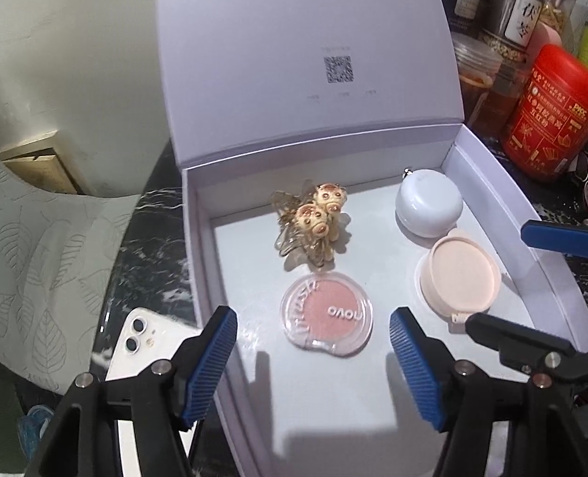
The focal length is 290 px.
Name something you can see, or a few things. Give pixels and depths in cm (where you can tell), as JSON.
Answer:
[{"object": "open white box", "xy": [250, 446], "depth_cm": 10.6}, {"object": "jars", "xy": [523, 6]}]

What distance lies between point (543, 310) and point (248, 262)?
0.225 metres

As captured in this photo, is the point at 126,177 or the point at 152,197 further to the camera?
the point at 126,177

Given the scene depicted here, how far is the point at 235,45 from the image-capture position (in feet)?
0.474

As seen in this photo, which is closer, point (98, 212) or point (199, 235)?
point (199, 235)

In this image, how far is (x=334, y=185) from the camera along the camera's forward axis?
0.562 feet

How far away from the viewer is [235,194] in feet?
0.637

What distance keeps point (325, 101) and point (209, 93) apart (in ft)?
0.241

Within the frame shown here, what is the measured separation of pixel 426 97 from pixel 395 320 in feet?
0.553

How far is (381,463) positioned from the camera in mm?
123

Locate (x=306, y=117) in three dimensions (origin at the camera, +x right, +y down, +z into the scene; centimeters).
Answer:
(0.7, -7.6, 16.8)

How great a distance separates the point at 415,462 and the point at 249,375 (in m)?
0.117

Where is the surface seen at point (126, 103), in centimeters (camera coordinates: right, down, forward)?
(-31.5, -24.6, 41.9)

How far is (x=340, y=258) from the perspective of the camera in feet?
0.634

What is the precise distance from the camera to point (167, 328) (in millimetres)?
163

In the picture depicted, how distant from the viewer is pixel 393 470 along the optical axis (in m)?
0.119

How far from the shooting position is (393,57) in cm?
16.5

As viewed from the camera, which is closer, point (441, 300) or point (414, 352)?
point (414, 352)
